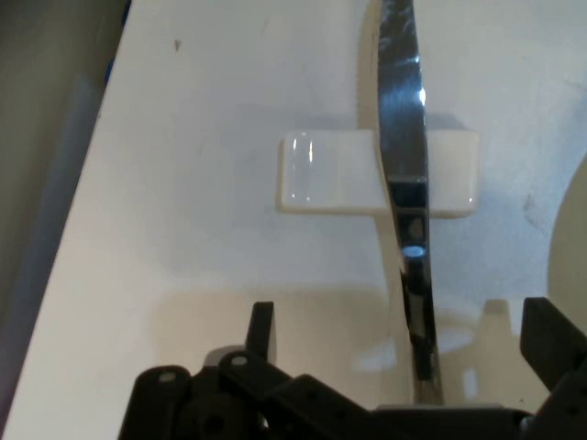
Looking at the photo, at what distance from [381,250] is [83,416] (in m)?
0.14

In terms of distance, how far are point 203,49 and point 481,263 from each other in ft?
0.48

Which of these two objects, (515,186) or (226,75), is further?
(226,75)

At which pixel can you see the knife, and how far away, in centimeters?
(404, 137), 20.5 centimeters

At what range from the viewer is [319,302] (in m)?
0.22

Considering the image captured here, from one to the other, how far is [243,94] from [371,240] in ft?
0.27

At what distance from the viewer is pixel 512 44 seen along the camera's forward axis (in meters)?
0.22

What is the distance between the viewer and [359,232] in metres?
0.22

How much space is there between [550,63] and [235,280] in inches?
5.96

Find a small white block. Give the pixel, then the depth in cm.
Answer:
(316, 175), 21.4 cm

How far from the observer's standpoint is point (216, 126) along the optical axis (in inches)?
9.30

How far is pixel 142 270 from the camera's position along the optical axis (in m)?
0.23

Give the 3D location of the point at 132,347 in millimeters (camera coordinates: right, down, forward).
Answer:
(-67, 54, 233)

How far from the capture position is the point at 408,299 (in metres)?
0.21

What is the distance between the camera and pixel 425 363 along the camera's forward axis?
0.687 ft

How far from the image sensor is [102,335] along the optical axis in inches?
9.28

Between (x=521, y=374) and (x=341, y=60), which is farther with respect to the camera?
(x=341, y=60)

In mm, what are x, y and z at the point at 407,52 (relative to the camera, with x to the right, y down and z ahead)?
(42, -62, 209)
